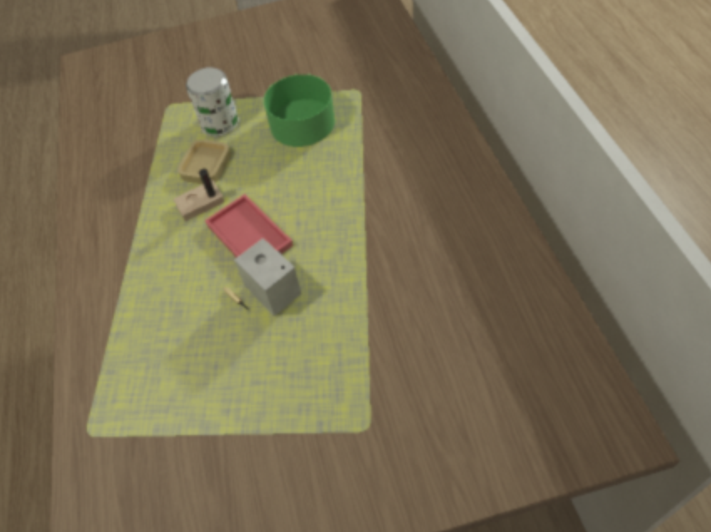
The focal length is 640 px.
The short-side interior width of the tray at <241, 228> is 2.9 inches.
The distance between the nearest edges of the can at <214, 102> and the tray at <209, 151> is 1.0 inches.
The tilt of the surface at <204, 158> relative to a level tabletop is 0°.
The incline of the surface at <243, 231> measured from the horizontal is 0°.
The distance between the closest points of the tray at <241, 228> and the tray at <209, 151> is 2.8 inches.
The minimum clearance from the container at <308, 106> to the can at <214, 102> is 2.5 inches.
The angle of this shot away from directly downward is 34°.
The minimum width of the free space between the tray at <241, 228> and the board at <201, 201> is 0.9 inches.
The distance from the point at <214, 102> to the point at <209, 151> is 3.6 inches.
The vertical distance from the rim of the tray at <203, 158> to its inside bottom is 0.5 inches.
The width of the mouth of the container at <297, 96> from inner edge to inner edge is 4.8 inches.
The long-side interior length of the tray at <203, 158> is 3.0 inches.
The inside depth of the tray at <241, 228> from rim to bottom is 0.4 inches.
